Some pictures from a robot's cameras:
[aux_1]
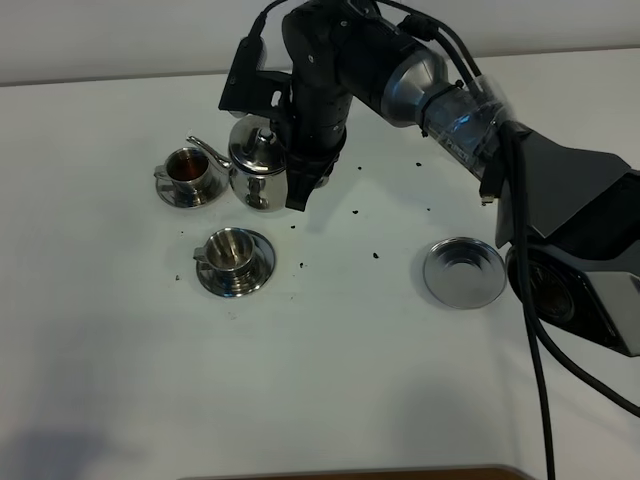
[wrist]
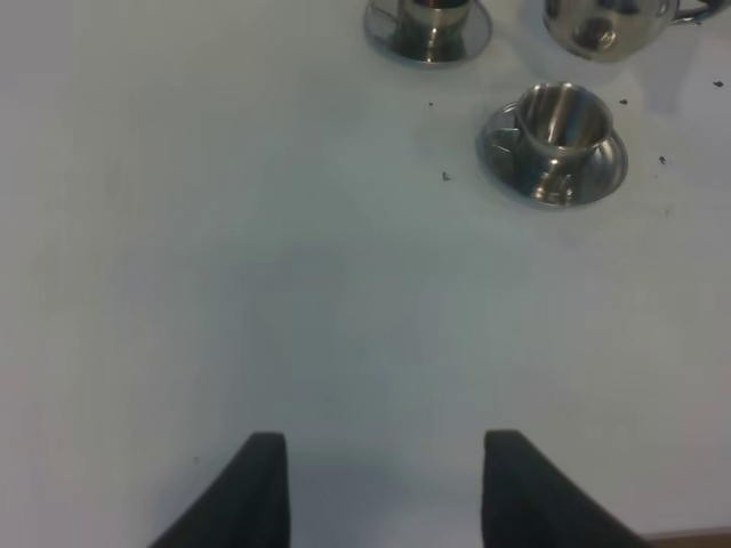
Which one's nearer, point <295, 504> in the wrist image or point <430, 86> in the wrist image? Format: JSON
{"answer": "point <295, 504> in the wrist image"}
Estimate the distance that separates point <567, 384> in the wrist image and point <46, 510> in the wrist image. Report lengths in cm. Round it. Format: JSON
{"answer_cm": 26}
